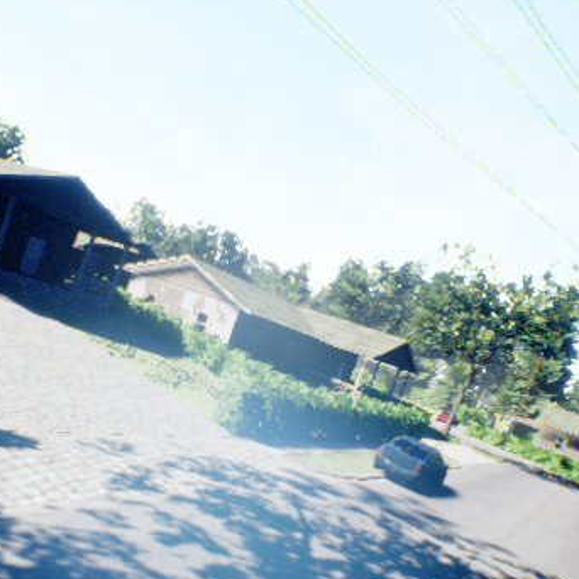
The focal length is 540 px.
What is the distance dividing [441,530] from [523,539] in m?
5.11

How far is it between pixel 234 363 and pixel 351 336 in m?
15.2

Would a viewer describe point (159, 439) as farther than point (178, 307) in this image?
No

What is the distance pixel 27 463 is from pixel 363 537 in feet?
25.5

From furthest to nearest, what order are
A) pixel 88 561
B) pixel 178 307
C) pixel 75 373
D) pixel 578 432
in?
pixel 578 432 > pixel 178 307 > pixel 75 373 > pixel 88 561

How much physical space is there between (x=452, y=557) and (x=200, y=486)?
6.85 meters

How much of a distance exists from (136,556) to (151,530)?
104 centimetres

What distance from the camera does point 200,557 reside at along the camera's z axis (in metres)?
8.21

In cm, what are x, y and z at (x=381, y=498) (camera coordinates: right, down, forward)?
(291, 679, 1701)

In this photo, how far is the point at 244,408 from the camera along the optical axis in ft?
59.0

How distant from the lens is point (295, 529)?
1124 cm

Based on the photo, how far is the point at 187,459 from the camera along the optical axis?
13129 millimetres

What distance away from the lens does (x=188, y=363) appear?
2999 cm

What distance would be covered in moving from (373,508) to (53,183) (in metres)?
21.5

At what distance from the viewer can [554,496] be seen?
3476 cm

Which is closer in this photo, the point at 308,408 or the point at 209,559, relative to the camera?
the point at 209,559

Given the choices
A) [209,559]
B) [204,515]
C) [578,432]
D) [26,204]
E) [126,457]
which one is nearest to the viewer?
[209,559]

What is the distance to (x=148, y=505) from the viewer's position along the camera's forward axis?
9.49 metres

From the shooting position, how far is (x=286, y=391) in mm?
20067

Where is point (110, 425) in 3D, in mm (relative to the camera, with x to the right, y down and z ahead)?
(-4802, 3699, 13718)

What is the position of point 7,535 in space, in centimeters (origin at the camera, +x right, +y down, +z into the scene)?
(-386, 338, 667)

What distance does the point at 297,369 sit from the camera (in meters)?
42.1
